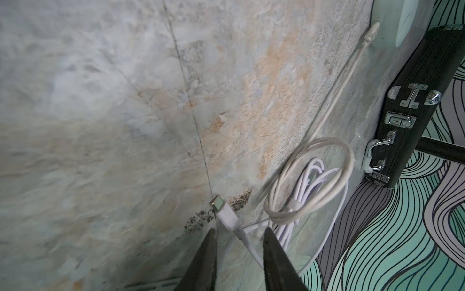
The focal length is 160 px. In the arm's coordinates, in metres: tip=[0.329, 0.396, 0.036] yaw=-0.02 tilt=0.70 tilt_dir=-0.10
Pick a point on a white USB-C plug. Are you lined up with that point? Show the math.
White USB-C plug: at (223, 214)
Where the gripper would land, going straight down: (213, 207)
Gap right in the picture: about 0.006 m
Gap up in the picture: about -0.007 m
Picture right, in the arm's axes = (cos(yaw), sin(yaw)) = (cos(-0.02), sin(-0.02)) = (1.000, -0.020)
Picture up, in the arm's axes = (-sin(yaw), cos(yaw)) = (0.020, 1.000)
Move = gap right * picture right + gap up * picture up = 0.006 * (1.000, -0.020) + (-0.007) * (0.020, 1.000) = (0.006, -0.007) m
New position = tip + move = (0.329, 0.396) + (0.006, -0.007) = (0.335, 0.389) m
Distance to move = sqrt(0.006^2 + (-0.007)^2) = 0.009 m
Lined up (within 0.02 m)? 0.009 < 0.02, so yes
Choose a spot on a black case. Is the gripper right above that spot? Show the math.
Black case: at (415, 105)
Where the gripper would land, going straight down: (213, 207)
Gap right in the picture: about 0.360 m
Gap up in the picture: about 0.011 m
Picture right, in the arm's axes = (cos(yaw), sin(yaw)) = (cos(-0.02), sin(-0.02)) = (1.000, -0.020)
Picture up, in the arm's axes = (-sin(yaw), cos(yaw)) = (0.020, 1.000)
Move = gap right * picture right + gap up * picture up = 0.360 * (1.000, -0.020) + 0.011 * (0.020, 1.000) = (0.360, 0.004) m
New position = tip + move = (0.329, 0.396) + (0.360, 0.004) = (0.689, 0.400) m
Distance to move = sqrt(0.360^2 + 0.004^2) = 0.360 m
Lined up (within 0.02 m)? 0.360 >= 0.02, so no
